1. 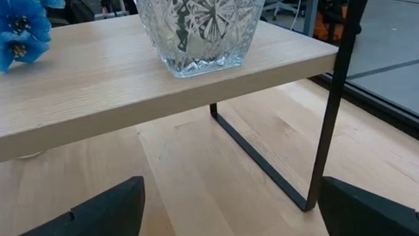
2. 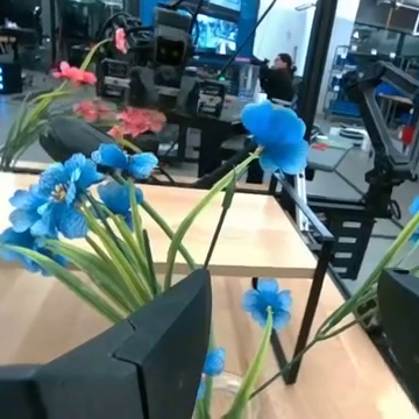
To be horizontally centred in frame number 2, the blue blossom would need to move left.
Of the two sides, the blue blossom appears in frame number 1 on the left.
